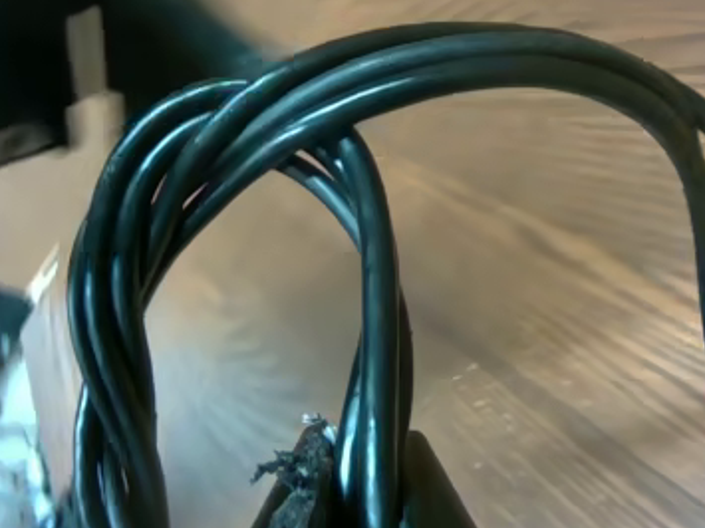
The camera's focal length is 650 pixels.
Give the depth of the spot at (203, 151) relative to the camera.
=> about 4.1 inches
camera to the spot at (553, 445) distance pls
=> about 11.3 inches
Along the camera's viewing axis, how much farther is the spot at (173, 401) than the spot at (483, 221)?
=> about 7.0 inches
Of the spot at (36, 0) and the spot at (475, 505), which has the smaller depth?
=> the spot at (36, 0)
